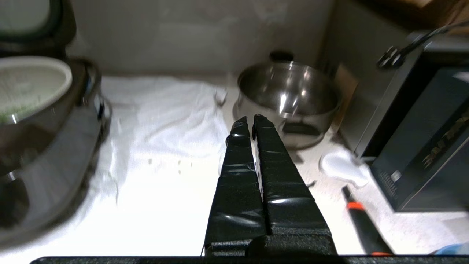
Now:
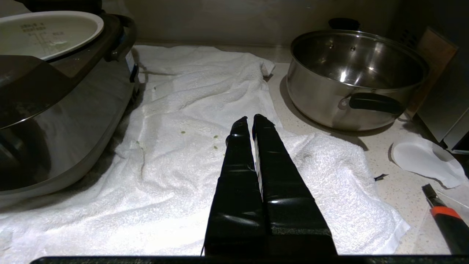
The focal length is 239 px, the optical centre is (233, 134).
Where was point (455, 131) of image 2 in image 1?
[363, 142]
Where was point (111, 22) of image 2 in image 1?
[78, 70]
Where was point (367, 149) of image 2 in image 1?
[303, 162]
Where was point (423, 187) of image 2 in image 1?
[342, 188]
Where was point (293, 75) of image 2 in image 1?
[241, 103]
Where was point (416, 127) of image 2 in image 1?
[339, 139]
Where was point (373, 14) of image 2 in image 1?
[304, 47]
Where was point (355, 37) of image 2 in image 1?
[290, 67]
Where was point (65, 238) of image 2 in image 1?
out of view
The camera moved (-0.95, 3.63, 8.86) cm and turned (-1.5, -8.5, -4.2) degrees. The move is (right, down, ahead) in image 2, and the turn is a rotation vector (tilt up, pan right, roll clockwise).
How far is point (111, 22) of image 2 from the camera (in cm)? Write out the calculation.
In image 1: (78, 70)
Lens distortion: small
Corrected for the turn = (78, 70) rotated by (1.5, 8.5, 4.2) degrees = (128, 59)
Disparity in y = 59 − 22 = 37 px
Pixels from centre = 59 − 134 = -75 px
Depth = (focal length × move down − pixels from centre × move ahead) ÷ disparity = (239 × 3.63 − (-75) × 8.86) ÷ 37 = (867.57 − (-664.5)) ÷ 37 = 1532.07 ÷ 37 = 41.4 cm
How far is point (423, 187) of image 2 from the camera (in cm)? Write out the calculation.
In image 1: (342, 188)
Lens distortion: small
Corrected for the turn = (342, 188) rotated by (1.5, 8.5, 4.2) degrees = (383, 195)
Disparity in x = 383 − 423 = -40 px
Pixels from centre = 383 − 233 = 150 px
Depth = (focal length × move right − pixels from centre × move ahead) ÷ disparity = (239 × (-0.95) − 150 × 8.86) ÷ (-40) = (-227.05 − 1329) ÷ (-40) = -1556.05 ÷ (-40) = 38.9 cm
